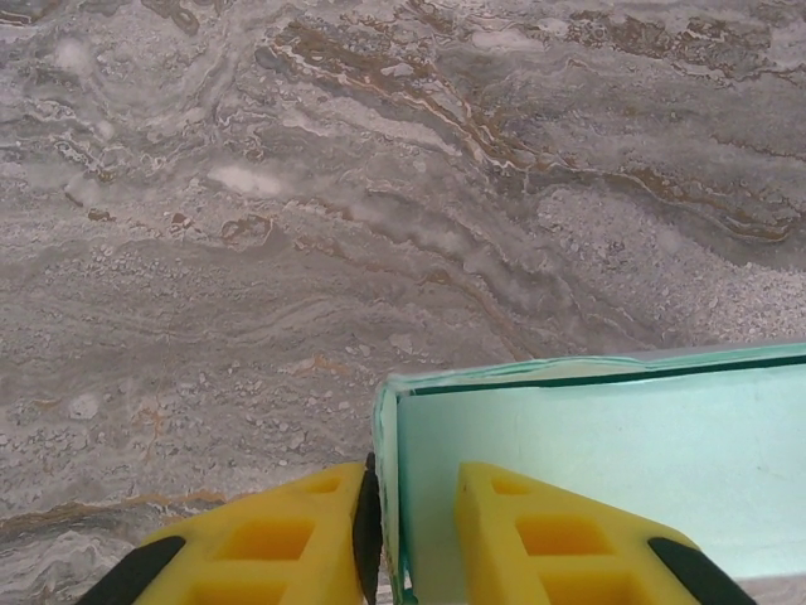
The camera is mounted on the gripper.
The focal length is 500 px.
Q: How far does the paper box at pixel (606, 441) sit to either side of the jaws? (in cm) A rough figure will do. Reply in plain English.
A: Measured left/right from the fingertips, the paper box at pixel (606, 441) sits 4 centimetres to the right.
